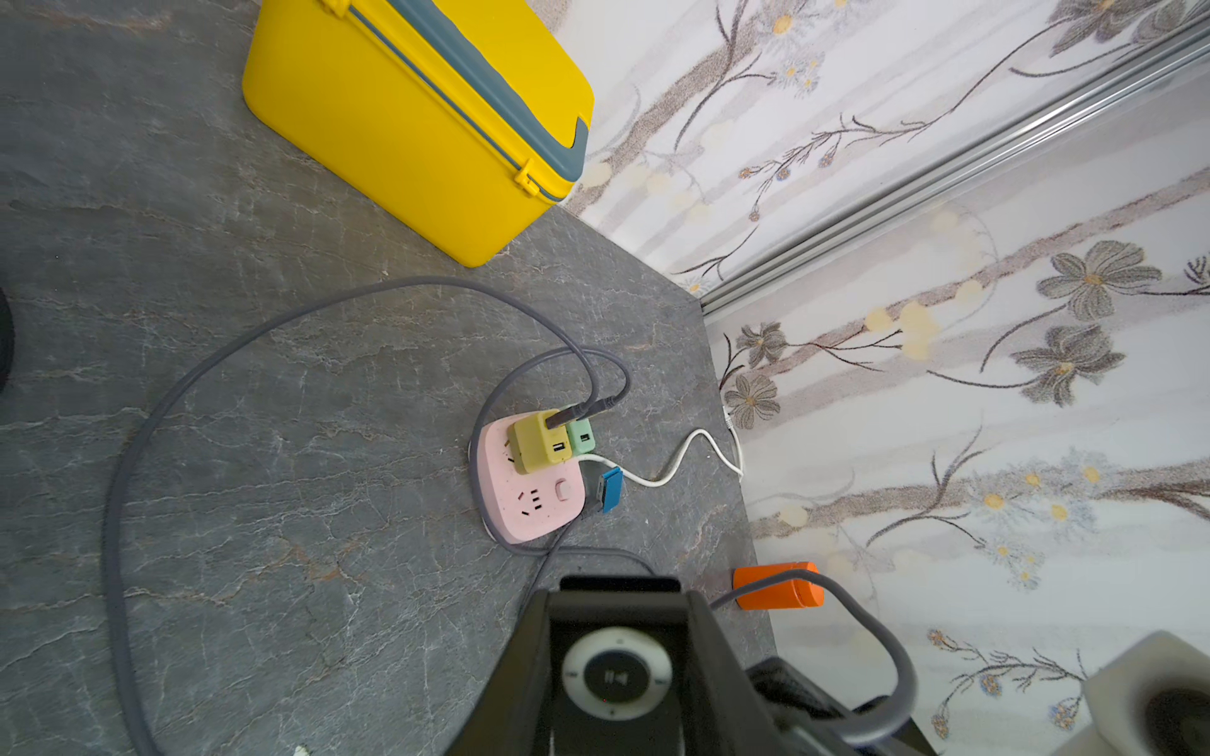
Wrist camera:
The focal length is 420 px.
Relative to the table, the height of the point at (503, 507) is 30 millimeters.
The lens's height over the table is 314 millimeters.
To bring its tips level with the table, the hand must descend 244 millimeters.
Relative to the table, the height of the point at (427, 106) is 109 millimeters.
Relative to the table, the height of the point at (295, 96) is 40 millimeters.
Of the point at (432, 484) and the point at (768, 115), the point at (432, 484) is lower.
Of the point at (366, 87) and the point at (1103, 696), the point at (1103, 696) is higher.
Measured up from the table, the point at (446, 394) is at 0 millimeters.
